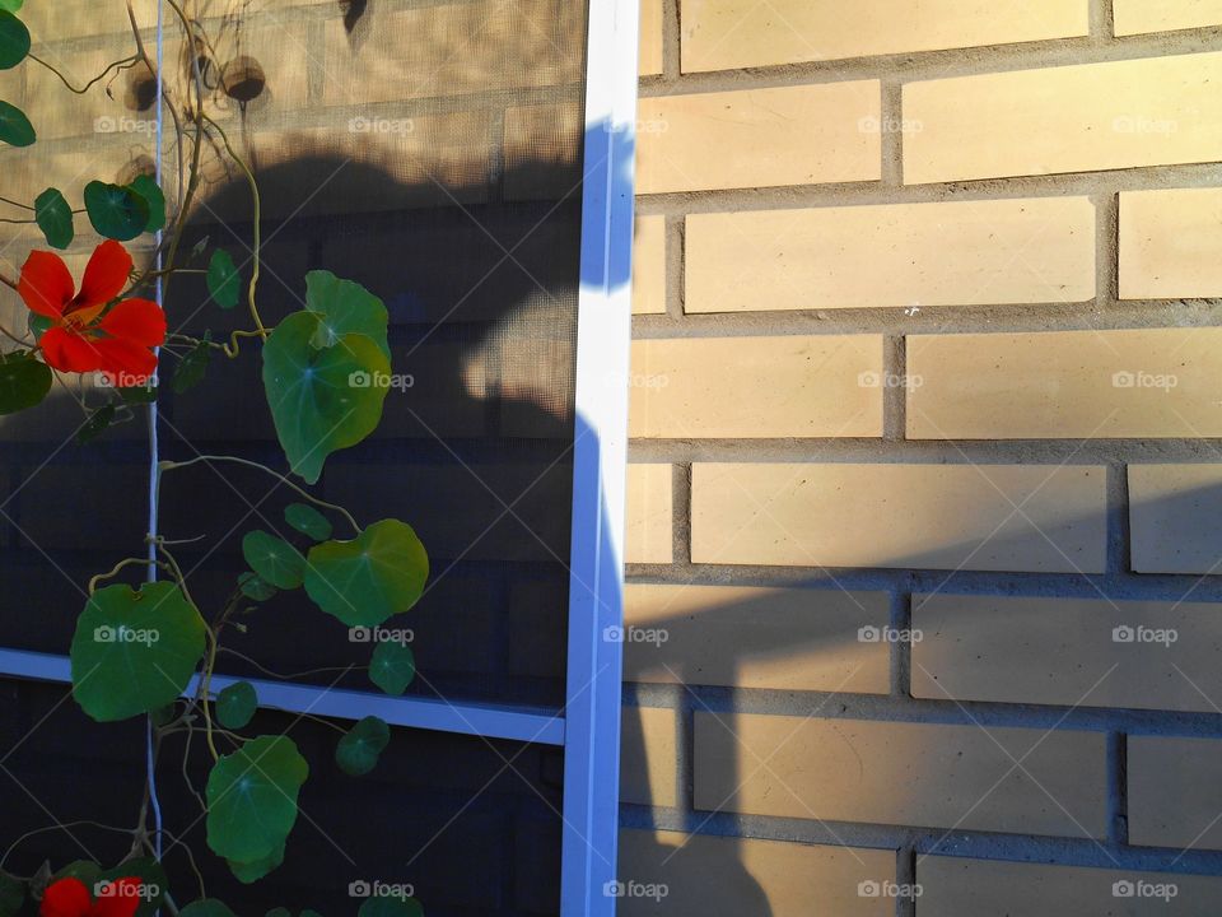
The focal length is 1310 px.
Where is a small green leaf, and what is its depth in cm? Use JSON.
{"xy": [134, 650], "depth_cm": 57.2}
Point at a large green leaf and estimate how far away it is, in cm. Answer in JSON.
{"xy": [321, 391], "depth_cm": 56.4}
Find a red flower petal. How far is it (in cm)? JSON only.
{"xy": [103, 275], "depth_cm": 58.2}
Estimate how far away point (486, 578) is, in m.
0.667
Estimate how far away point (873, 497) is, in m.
0.660
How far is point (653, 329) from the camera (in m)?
0.692
